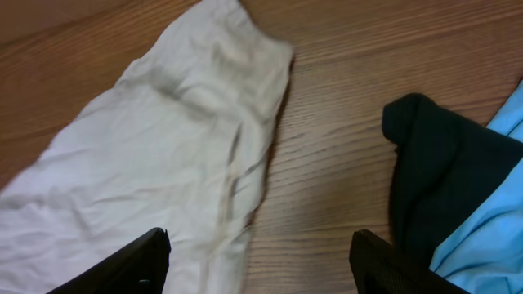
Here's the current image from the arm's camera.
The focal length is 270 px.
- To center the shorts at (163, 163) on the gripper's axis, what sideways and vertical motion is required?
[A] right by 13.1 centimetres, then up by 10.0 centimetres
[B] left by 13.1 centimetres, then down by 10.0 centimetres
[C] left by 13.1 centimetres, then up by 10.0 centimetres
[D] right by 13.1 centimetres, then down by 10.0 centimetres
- [B]
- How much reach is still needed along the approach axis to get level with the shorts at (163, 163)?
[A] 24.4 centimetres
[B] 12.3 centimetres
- [A]
